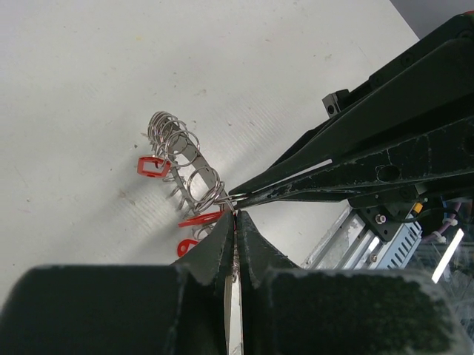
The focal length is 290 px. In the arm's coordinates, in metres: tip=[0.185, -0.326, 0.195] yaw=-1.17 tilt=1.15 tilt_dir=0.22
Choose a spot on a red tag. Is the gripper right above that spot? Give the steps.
Red tag: pixel (183, 243)
Where the gripper would land: (178, 233)
Offset right in the picture ≈ 0.006 m
Offset up in the picture ≈ -0.010 m
Picture right, in the arm's axes = (cos(yaw), sin(yaw)) = (cos(-1.17), sin(-1.17)) = (0.390, -0.921)
Picture up, in the arm's axes = (-sin(yaw), cos(yaw)) = (0.921, 0.390)
Move = offset right × picture right + offset up × picture up = 0.006 × (0.390, -0.921) + (-0.010) × (0.921, 0.390) = (-0.007, -0.009) m
New position = tip + move = (0.185, -0.326) + (-0.007, -0.009) = (0.178, -0.335) m
Distance to move = √((-0.007)² + (-0.009)²) = 0.011 m
Lined up (within 0.02 m)? 0.011 < 0.02, so yes
